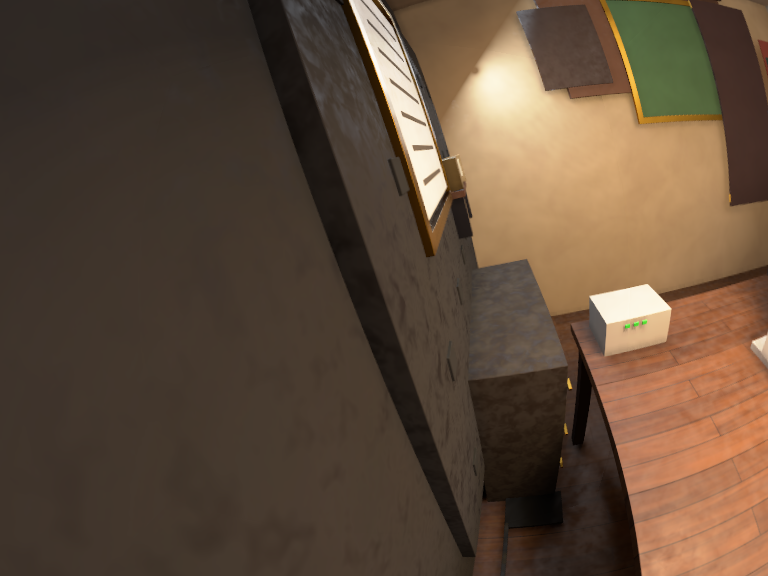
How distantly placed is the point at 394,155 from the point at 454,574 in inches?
44.58

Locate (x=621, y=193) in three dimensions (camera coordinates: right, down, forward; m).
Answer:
(1.805, -0.718, 1.823)

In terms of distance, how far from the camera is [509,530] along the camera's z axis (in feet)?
3.378

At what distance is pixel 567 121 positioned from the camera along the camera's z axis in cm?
173.9

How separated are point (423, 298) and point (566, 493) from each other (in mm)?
1337

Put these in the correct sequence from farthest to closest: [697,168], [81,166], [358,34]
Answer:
1. [697,168]
2. [358,34]
3. [81,166]

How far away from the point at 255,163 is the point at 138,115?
0.128 m

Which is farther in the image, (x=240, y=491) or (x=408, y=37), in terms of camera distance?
(x=408, y=37)

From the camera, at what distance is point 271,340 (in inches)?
9.91

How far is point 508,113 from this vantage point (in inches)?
72.64

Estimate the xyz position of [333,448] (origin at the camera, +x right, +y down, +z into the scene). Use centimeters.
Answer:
(-5.3, 17.0, 29.9)

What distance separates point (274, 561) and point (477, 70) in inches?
97.57

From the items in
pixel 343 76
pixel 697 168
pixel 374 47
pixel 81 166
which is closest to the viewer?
pixel 81 166

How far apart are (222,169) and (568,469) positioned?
174.6cm

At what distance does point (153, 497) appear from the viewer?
117 mm

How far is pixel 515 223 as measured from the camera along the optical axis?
218.1 centimetres

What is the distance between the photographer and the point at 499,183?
2.088 meters

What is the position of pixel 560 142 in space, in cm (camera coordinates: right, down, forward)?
(126.2, -104.1, 182.3)

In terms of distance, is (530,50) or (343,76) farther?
(530,50)

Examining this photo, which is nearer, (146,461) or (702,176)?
(146,461)

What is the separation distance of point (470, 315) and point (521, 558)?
1.115 meters

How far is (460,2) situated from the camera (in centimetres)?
153.3

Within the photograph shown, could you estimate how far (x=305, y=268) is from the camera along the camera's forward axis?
31.9 centimetres
